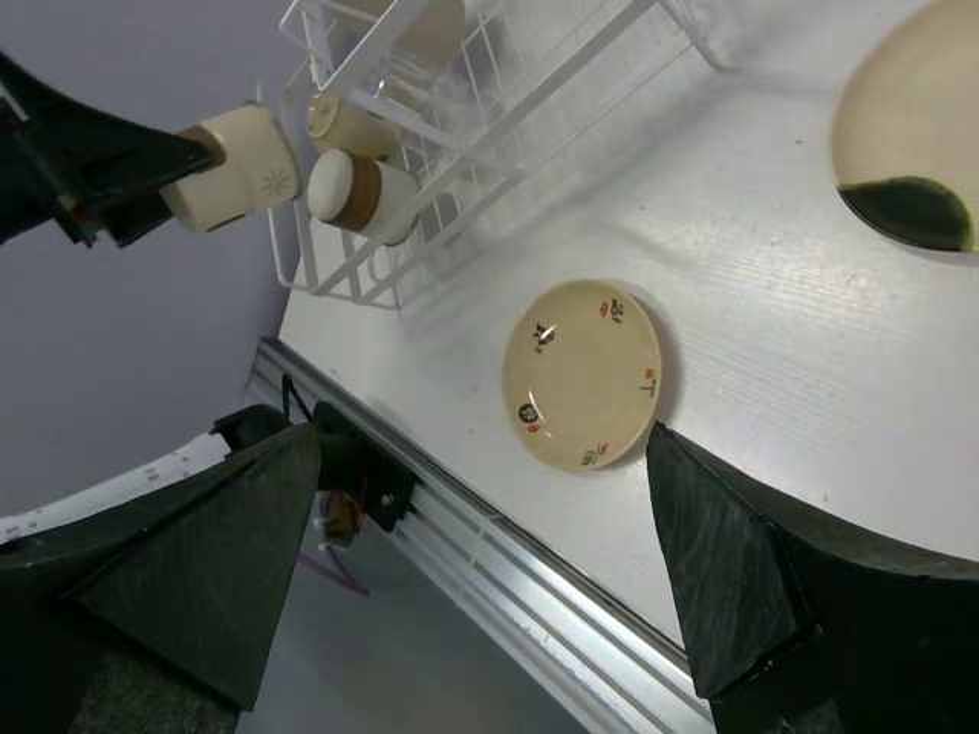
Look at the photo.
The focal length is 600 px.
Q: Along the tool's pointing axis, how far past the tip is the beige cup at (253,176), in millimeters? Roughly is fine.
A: 291 mm
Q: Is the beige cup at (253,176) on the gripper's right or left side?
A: Left
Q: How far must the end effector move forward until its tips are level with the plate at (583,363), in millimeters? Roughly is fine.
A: 232 mm
